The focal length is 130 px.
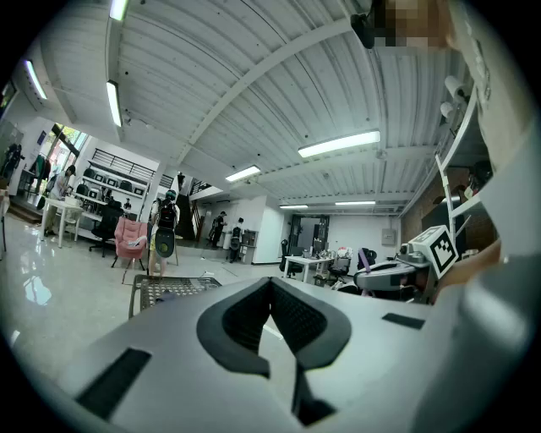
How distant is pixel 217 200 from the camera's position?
5.967 meters

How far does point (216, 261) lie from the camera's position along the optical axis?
4.011m

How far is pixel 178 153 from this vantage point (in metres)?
2.848

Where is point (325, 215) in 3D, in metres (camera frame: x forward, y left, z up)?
(5.367, -2.457, 0.063)

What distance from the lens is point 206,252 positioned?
165.35 inches

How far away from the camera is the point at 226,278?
8.946 feet

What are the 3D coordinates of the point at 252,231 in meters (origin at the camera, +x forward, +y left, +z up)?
(4.914, 0.697, -0.573)

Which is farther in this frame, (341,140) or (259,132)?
(259,132)

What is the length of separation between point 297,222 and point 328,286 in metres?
3.083

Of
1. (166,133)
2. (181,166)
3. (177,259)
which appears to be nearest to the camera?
(166,133)

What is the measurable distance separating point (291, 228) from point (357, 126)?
4.698 m

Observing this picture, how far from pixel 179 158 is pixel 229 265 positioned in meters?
3.550

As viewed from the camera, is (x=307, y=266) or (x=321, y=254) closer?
(x=307, y=266)

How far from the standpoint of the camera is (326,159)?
238.6 centimetres

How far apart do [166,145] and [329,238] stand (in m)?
6.444

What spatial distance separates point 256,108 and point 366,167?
8.115 ft

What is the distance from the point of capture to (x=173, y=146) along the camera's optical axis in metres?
2.556

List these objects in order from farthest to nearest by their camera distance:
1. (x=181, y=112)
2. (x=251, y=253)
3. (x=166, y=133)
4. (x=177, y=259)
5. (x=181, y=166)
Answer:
(x=251, y=253), (x=181, y=166), (x=177, y=259), (x=166, y=133), (x=181, y=112)

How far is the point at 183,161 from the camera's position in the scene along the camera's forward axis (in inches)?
131.48

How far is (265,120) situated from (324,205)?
387.4 centimetres

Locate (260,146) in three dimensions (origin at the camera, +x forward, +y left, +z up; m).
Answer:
(2.426, 0.193, 1.440)

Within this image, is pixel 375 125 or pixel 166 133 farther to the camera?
pixel 166 133

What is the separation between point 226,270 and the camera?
3355mm
